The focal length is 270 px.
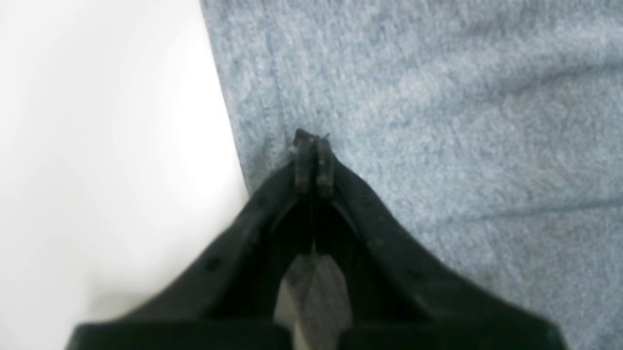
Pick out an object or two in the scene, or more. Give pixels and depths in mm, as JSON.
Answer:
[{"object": "flat cloth", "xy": [437, 97], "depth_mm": 123}]

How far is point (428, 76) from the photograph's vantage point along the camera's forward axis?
123mm

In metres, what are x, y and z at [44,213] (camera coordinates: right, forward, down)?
(-0.133, 0.127, 0.017)

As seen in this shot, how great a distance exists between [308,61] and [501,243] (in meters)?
0.13

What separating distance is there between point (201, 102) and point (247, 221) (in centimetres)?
8.0

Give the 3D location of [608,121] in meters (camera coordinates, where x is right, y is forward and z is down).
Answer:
(0.136, 0.121, -0.027)

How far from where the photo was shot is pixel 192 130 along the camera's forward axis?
0.13 meters

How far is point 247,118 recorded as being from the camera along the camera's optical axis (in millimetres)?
128

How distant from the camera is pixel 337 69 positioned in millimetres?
126

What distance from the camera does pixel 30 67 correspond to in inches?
4.59

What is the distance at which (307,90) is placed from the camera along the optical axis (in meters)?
0.13

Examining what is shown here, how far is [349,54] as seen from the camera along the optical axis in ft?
0.41

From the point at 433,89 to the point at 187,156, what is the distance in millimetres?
123

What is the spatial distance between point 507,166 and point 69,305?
9.24 inches

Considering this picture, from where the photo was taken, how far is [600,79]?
11.8 cm
